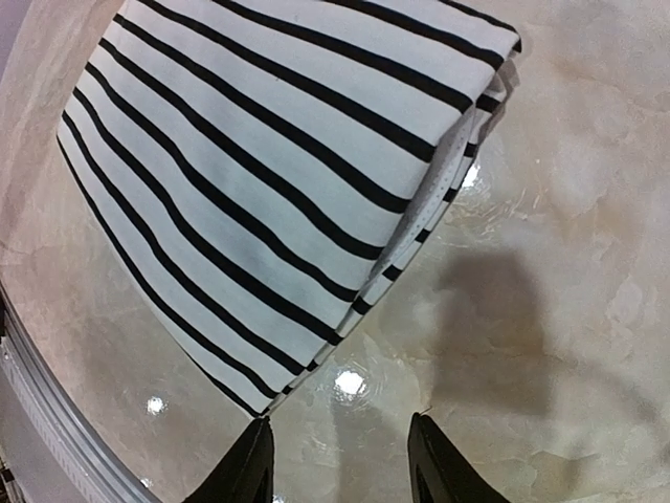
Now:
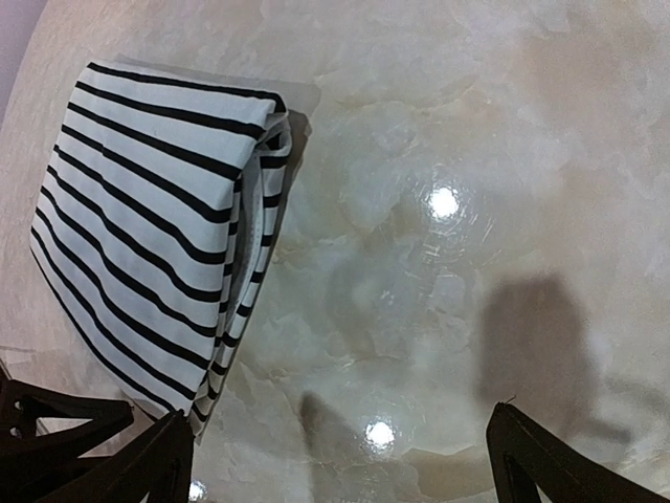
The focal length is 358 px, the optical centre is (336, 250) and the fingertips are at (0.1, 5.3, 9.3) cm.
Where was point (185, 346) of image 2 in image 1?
[303, 306]
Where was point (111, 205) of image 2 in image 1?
[204, 97]
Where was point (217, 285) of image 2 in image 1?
[384, 239]
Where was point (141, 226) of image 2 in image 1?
[257, 134]
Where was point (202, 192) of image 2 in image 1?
[398, 113]
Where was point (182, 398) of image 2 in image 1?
[282, 372]
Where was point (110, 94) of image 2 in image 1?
out of view
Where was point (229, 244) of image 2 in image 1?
[416, 191]
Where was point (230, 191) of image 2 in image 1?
[452, 125]
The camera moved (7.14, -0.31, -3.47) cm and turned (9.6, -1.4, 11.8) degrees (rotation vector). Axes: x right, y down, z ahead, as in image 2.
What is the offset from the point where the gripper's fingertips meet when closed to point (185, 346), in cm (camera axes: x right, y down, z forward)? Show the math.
Match in image 1: (303, 306)
Lens distortion: too large to triangulate
Depth by eye: about 15.9 cm
Right of the camera: about -7.3 cm
Down from the camera: about 4.7 cm
Offset = (right, down, depth) - fingertips = (-7.3, 4.7, 15.9) - (0.1, 5.3, 9.3) = (-7.4, -0.6, 6.6) cm
If I closed now, would that point be between the fingertips? no
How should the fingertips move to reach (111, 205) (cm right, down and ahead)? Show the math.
Match in image 1: (204, 97)
Lens distortion: too large to triangulate
Depth by eye: about 18.6 cm
Right of the camera: about -13.6 cm
Down from the camera: about -2.7 cm
Offset = (right, down, depth) - fingertips = (-13.6, -2.7, 18.6) - (0.1, 5.3, 9.3) = (-13.7, -8.0, 9.3) cm
If I closed now, would that point be between the fingertips? no
